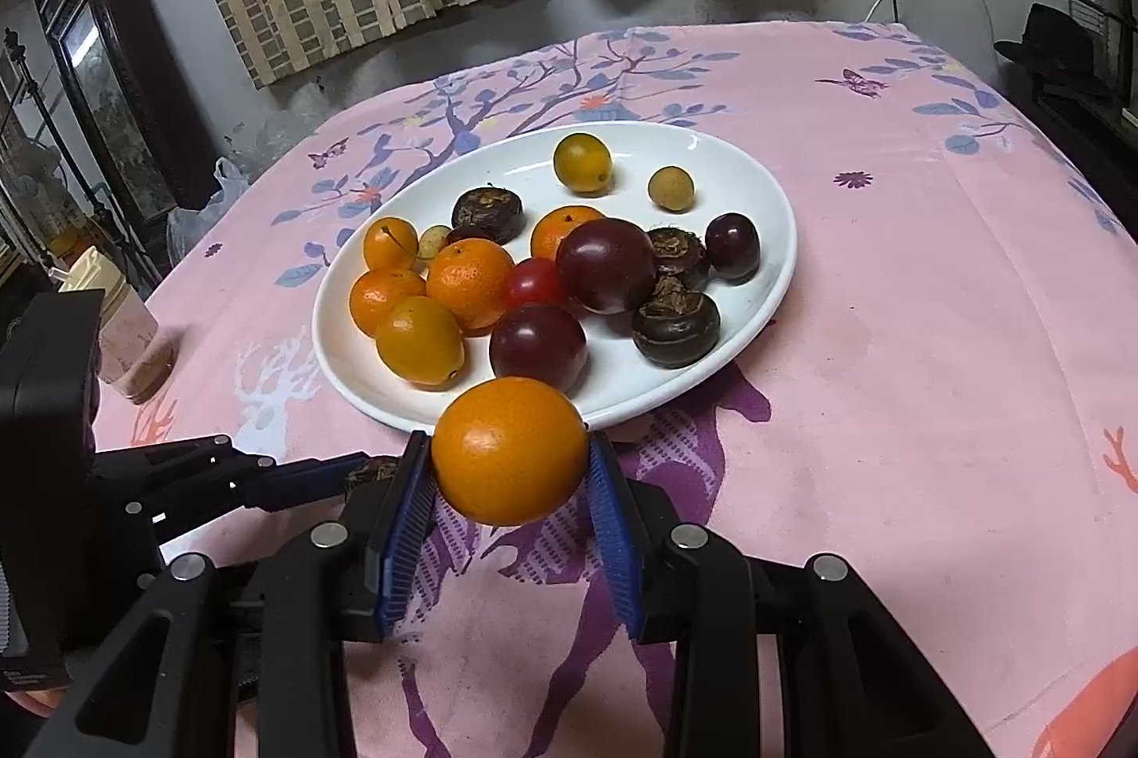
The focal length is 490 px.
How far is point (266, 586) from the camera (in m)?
0.07
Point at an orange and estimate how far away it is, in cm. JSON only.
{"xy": [509, 450], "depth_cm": 10.7}
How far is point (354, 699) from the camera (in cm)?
12.9
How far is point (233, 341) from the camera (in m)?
0.33
